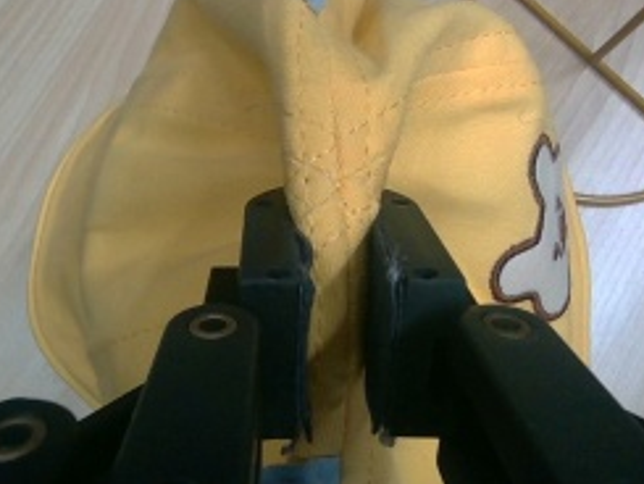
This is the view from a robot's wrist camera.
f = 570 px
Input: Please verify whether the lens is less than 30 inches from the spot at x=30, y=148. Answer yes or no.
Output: yes
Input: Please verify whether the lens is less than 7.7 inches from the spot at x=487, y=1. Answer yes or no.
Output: no
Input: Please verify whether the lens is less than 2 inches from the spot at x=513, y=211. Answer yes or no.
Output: no
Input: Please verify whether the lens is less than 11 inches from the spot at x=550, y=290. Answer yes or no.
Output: yes
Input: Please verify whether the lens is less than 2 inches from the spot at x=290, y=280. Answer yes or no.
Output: no
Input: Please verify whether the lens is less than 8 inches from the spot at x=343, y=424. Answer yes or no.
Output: yes
